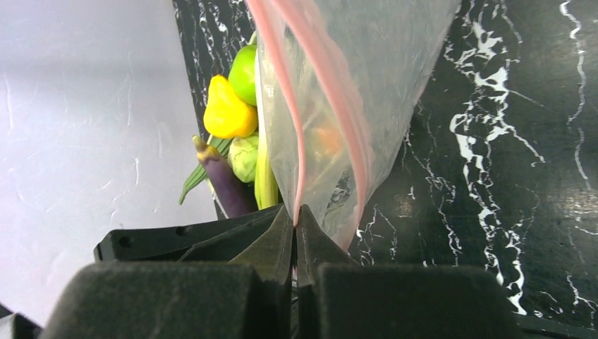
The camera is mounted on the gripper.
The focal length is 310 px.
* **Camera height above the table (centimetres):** 35.1
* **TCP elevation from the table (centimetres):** 25.3
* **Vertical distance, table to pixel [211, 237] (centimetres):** 26.3
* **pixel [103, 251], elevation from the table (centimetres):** 31.9
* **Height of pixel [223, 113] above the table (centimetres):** 12.4
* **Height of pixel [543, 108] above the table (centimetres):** 0.0
